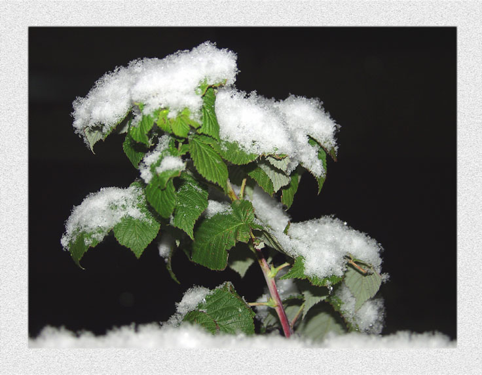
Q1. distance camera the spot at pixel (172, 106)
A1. 50.6 cm

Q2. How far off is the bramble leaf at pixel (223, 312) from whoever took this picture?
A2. 58.8 cm

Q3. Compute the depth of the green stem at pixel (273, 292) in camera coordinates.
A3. 59.9 cm

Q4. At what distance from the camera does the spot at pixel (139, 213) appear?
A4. 55.8 cm

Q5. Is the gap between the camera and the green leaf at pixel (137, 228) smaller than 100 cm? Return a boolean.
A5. true

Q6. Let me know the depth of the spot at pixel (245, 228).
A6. 55.7 cm

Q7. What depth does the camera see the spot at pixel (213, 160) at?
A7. 51.5 cm

